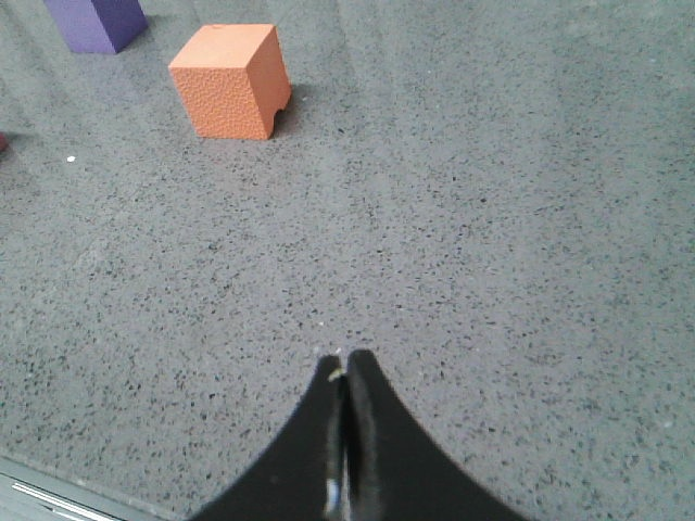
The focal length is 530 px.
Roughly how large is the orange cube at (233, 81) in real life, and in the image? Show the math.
Actual span ≈ 8.4 cm
Opposite edges: (174, 81), (288, 81)
Span in pixels = 288 − 174 = 114 px
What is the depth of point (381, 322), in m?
0.259
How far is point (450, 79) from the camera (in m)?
0.398
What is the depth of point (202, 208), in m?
0.347
